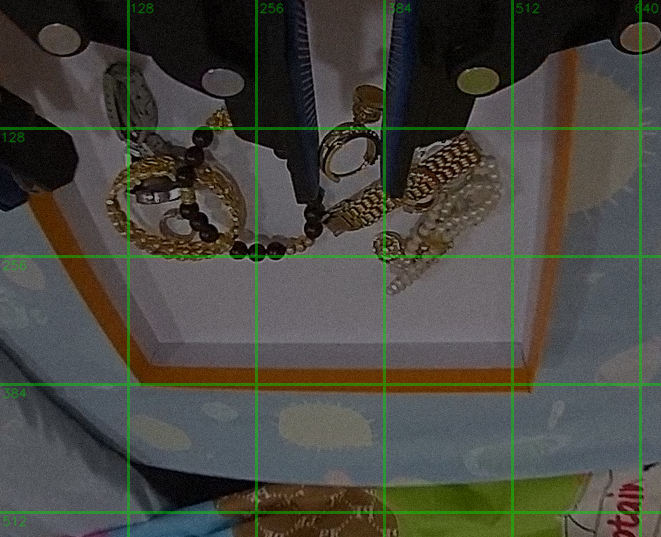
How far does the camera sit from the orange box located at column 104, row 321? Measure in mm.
252 millimetres
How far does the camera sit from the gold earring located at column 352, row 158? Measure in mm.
204 millimetres
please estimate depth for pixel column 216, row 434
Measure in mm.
366 millimetres
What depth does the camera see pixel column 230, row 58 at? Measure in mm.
75 millimetres
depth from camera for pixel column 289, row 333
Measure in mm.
277 millimetres
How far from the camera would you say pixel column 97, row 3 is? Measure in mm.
67 millimetres
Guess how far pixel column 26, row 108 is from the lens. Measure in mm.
124 millimetres
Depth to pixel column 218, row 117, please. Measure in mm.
190 millimetres
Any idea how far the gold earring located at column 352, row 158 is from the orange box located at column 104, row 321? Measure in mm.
147 millimetres
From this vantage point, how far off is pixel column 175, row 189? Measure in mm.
204 millimetres
